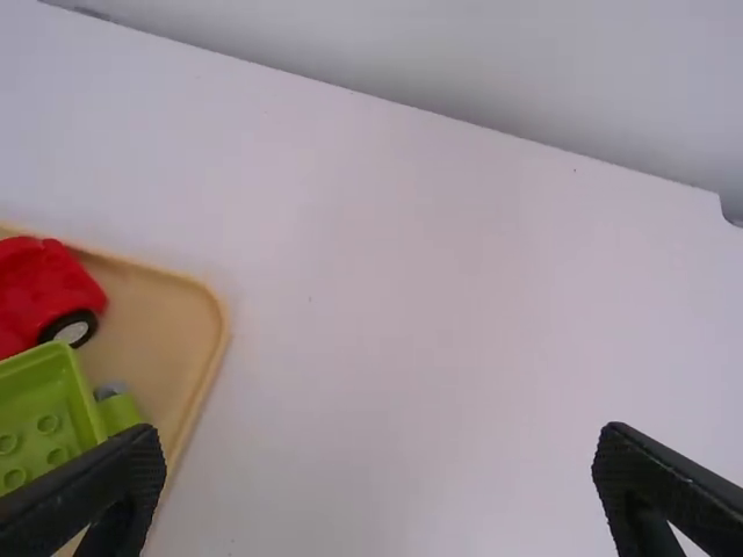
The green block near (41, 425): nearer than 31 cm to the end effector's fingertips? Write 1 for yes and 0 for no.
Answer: 1
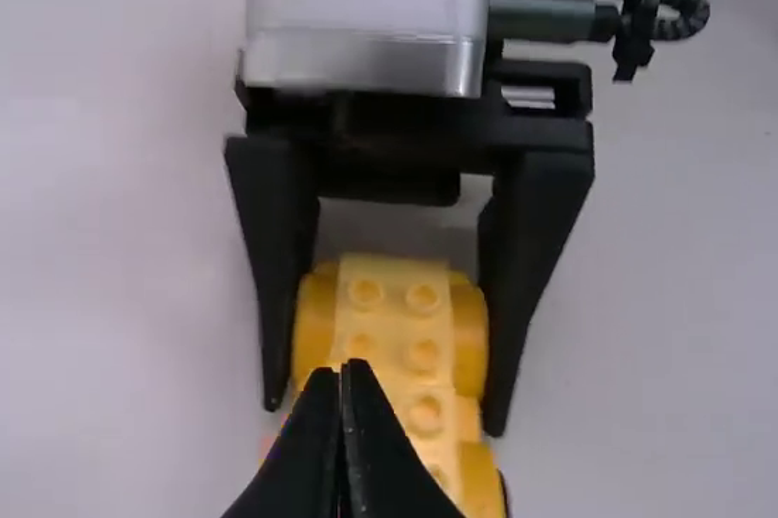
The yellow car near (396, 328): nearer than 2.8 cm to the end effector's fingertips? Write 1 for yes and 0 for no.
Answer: 0
